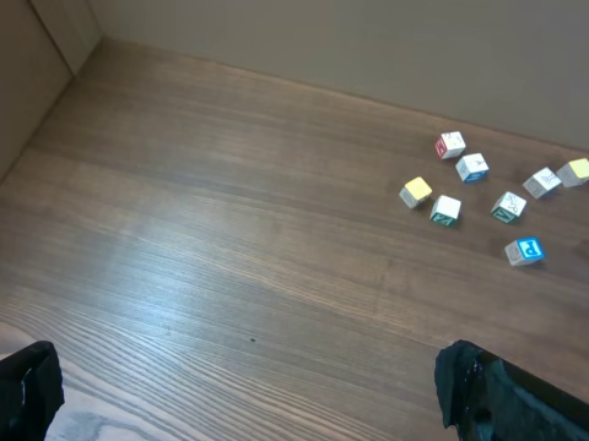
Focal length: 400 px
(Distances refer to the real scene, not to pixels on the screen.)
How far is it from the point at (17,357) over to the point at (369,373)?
502 millimetres

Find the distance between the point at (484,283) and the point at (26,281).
661 millimetres

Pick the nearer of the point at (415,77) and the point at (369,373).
the point at (369,373)

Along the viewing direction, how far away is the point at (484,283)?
586 millimetres

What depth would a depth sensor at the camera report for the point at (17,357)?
77 millimetres

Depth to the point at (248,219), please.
609 millimetres

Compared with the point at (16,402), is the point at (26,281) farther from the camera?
yes

